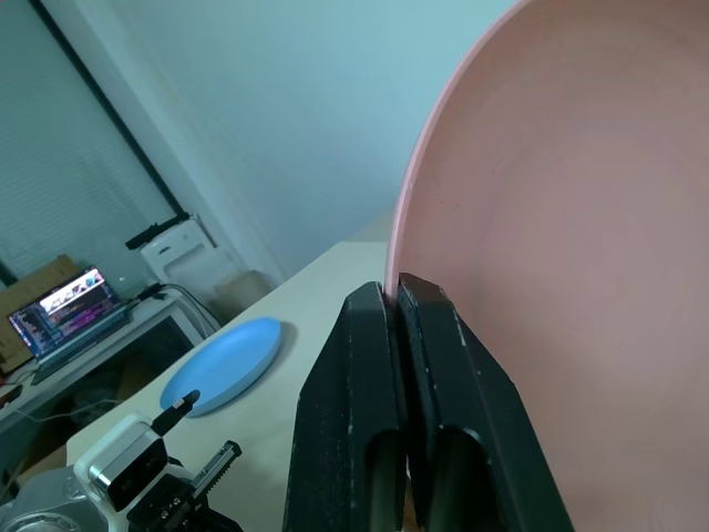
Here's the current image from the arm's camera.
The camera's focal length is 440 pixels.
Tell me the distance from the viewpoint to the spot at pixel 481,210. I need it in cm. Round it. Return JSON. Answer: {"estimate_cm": 12}
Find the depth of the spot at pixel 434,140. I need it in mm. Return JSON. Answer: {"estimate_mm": 99}
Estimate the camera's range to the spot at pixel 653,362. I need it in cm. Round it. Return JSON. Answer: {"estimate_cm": 13}
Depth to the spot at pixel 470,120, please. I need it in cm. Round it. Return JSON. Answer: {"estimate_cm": 11}
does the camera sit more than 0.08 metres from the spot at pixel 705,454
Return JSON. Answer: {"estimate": true}
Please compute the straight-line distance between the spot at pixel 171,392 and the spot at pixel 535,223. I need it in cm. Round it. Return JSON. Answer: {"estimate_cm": 64}
